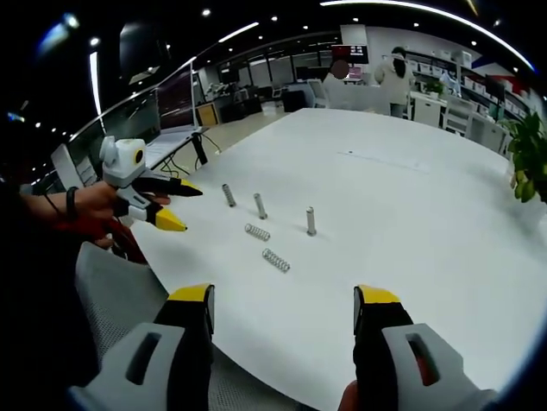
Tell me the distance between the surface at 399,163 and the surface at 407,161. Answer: 3.7 centimetres
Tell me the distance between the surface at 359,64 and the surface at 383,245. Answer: 343.8 centimetres
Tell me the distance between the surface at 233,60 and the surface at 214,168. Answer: 597.0 centimetres
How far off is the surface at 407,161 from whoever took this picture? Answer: 43.1 centimetres
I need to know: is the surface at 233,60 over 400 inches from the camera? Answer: Nope
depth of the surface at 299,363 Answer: 16.0 centimetres
